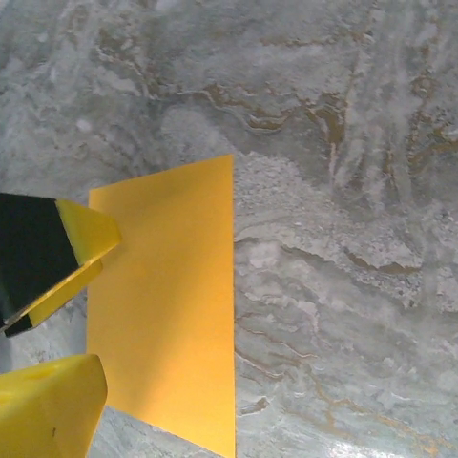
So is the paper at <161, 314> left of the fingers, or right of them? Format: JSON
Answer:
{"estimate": "left"}
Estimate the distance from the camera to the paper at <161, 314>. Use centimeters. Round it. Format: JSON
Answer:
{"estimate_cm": 28}
